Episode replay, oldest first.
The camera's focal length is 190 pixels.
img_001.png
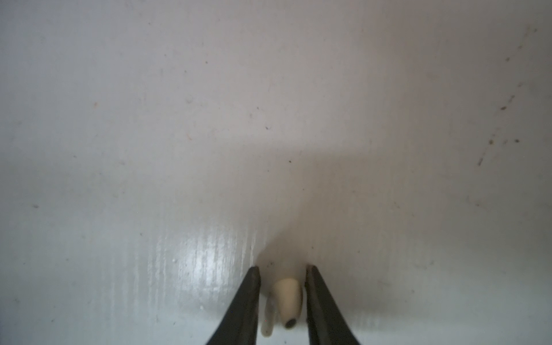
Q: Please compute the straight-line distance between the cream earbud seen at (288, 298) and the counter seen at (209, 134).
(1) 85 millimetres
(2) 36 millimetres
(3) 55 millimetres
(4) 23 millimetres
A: 1
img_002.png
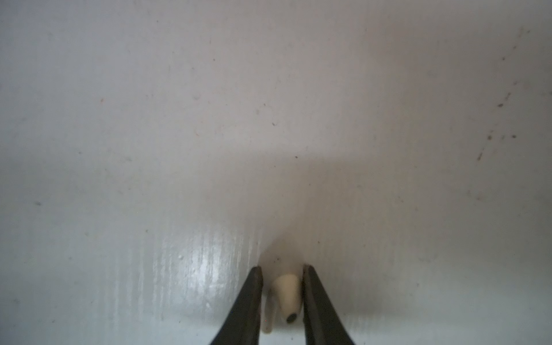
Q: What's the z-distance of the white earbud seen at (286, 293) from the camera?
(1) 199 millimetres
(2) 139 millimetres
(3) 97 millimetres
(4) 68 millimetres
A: 3
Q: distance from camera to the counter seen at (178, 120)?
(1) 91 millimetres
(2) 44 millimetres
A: 1
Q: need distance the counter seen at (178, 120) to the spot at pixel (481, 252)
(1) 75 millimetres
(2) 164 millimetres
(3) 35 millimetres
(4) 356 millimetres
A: 2
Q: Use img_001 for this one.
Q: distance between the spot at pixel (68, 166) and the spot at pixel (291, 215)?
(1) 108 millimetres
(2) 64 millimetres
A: 1
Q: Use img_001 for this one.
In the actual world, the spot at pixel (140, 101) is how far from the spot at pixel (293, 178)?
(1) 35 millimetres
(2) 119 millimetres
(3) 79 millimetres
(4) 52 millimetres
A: 3
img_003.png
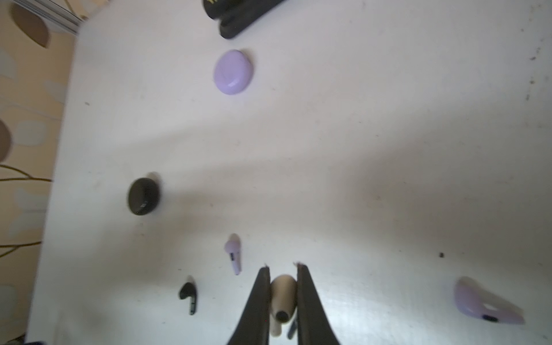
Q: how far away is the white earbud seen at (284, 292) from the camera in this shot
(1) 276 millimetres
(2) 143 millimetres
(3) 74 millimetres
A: 3
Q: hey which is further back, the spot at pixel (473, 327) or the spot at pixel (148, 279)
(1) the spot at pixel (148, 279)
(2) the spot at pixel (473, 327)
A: 1
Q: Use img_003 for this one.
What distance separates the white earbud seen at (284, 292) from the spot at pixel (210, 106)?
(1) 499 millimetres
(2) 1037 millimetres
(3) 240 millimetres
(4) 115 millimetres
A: 3
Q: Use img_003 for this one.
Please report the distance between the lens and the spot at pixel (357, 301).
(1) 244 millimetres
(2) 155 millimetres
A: 2
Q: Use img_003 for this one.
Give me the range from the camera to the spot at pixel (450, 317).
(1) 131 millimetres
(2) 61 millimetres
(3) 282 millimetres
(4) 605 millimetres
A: 1
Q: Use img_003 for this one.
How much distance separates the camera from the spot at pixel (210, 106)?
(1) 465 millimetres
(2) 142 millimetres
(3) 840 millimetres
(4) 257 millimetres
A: 4
